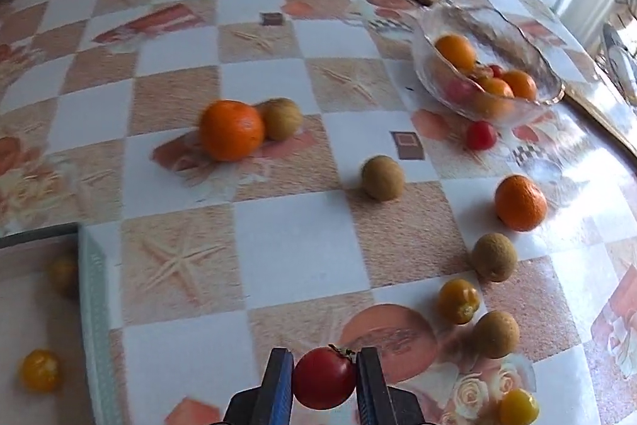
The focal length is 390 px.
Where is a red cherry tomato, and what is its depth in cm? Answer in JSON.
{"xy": [326, 373], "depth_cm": 11.6}
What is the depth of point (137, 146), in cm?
22.3
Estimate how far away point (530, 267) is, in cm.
22.6
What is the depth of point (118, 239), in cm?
19.6
